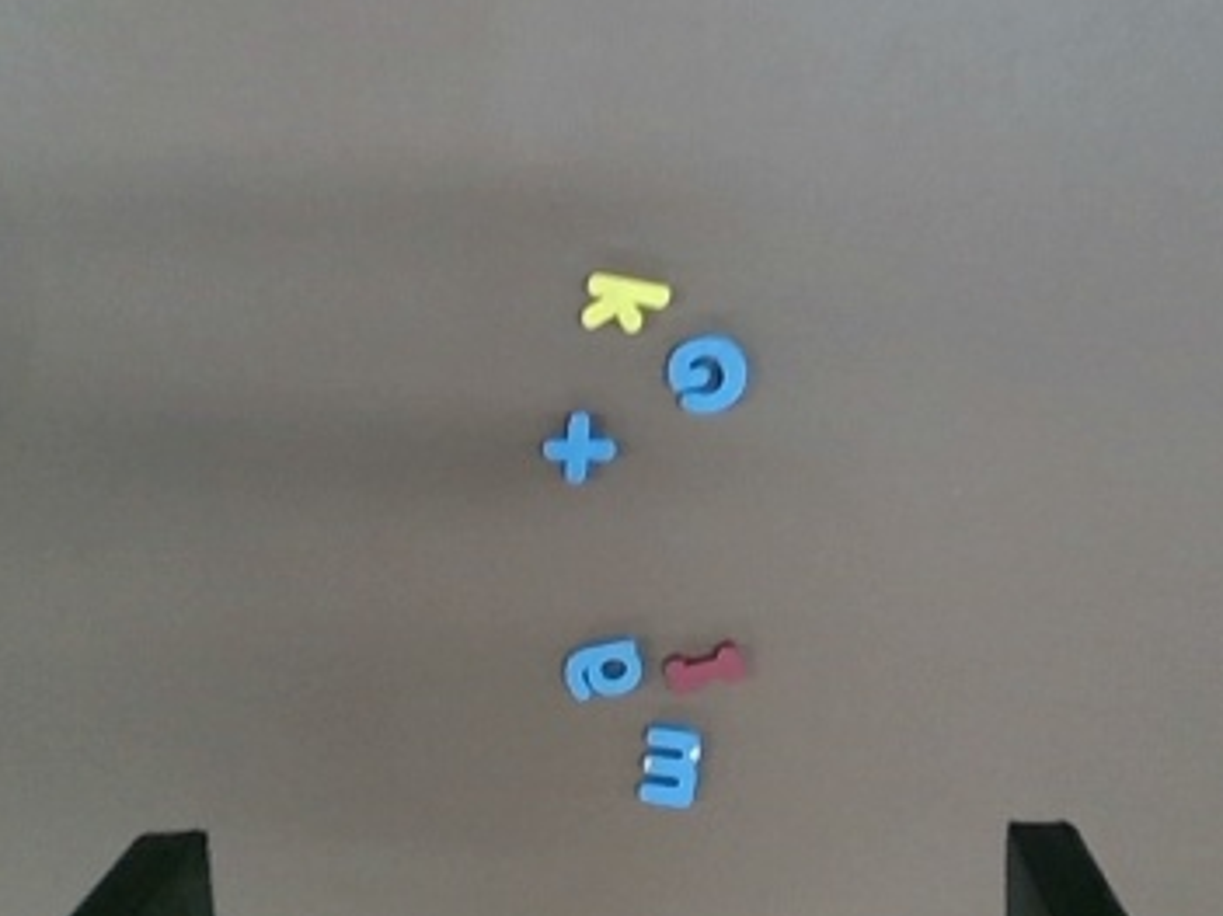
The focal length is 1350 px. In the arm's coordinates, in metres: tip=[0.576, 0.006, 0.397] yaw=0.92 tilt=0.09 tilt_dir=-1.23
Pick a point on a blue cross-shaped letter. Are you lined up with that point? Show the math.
Blue cross-shaped letter: at (587, 444)
Where the gripper would land: (711, 316)
Offset right in the picture: about -0.052 m
Offset up in the picture: about -0.052 m
Picture right, in the arm's axes = (cos(yaw), sin(yaw)) = (cos(0.92), sin(0.92)) = (0.606, 0.796)
Picture up, in the arm's axes = (-sin(yaw), cos(yaw)) = (-0.796, 0.606)
Move = offset right * picture right + offset up * picture up = -0.052 * (0.606, 0.796) + (-0.052) * (-0.796, 0.606) = (0.010, -0.073) m
New position = tip + move = (0.576, 0.006) + (0.010, -0.073) = (0.586, -0.067) m
Distance to move = sqrt(0.010^2 + (-0.073)^2) = 0.074 m
Lined up (within 0.02 m)? 0.074 >= 0.02, so no
